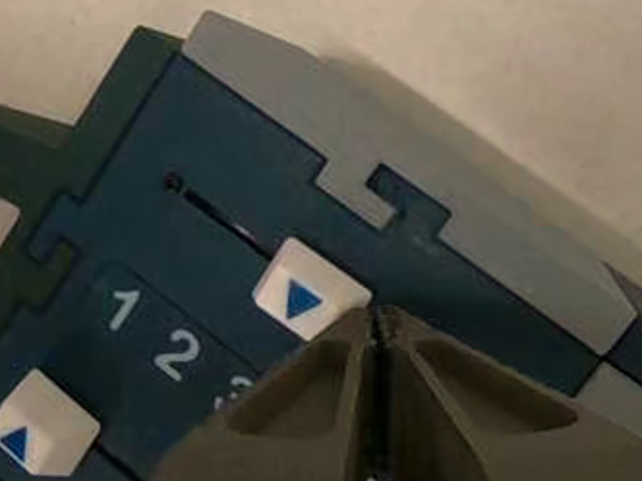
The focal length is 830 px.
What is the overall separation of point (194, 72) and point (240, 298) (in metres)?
0.04

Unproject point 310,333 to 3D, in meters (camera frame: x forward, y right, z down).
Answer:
(0.156, -0.002, 0.017)

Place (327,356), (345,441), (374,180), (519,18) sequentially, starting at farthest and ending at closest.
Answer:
(519,18), (374,180), (327,356), (345,441)

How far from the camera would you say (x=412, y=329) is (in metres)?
0.12

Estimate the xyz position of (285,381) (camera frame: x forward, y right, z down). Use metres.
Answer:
(0.105, -0.005, 0.018)

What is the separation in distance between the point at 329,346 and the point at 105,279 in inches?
2.70

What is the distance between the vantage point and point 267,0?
243mm

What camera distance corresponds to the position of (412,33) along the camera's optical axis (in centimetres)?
23.5

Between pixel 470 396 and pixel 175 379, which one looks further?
pixel 175 379

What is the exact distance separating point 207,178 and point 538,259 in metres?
0.07

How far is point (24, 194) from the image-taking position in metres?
0.17

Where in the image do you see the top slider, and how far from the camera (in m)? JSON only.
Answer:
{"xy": [310, 296], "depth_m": 0.158}

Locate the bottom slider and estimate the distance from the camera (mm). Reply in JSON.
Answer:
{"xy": [43, 424], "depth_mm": 162}

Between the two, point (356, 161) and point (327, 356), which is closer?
point (327, 356)

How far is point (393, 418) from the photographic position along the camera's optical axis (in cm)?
12.6

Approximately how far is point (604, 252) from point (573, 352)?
0.288 feet

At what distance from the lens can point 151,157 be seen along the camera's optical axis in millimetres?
164

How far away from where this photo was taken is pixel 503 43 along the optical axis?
0.23 meters

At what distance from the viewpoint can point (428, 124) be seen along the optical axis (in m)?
0.24
